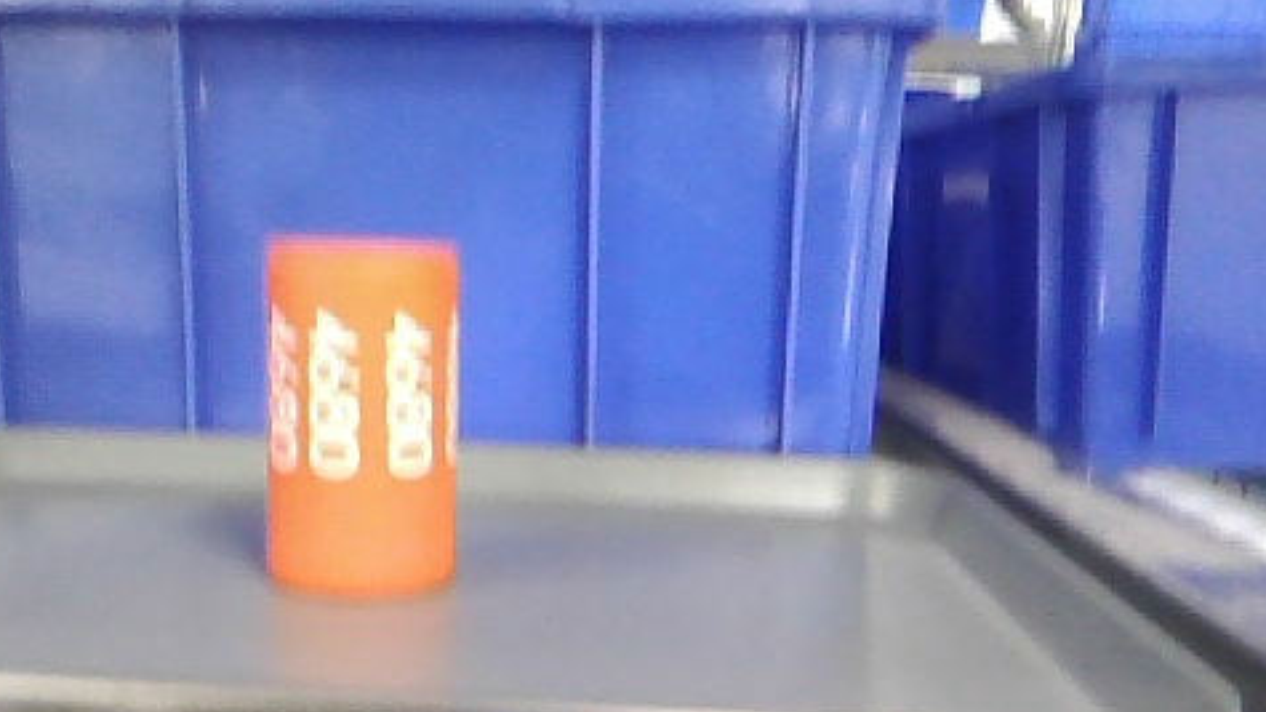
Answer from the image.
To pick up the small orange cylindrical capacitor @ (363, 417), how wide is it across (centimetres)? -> 4.5 centimetres or so.
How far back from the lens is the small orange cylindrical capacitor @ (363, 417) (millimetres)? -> The depth is 301 millimetres.
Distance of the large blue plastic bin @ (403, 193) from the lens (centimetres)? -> Its depth is about 44.0 centimetres.
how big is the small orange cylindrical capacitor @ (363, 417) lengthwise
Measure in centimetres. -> It comes to about 8.3 centimetres.
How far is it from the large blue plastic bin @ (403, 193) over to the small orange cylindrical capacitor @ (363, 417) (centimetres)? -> It's about 16.1 centimetres.
